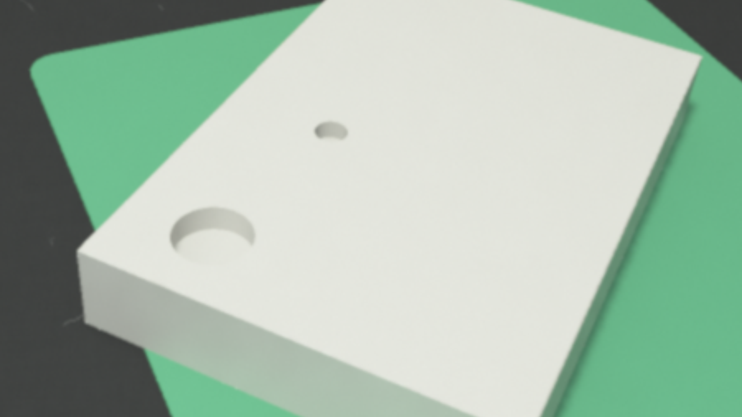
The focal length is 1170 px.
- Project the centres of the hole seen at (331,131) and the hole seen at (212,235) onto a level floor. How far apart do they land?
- 65 mm
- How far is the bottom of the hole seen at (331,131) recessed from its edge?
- 7 mm
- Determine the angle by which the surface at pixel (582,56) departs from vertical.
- 90 deg
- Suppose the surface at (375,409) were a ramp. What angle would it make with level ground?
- 90 deg
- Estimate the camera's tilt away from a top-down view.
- 48 deg
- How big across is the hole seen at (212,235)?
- 26 mm
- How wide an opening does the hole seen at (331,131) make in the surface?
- 12 mm
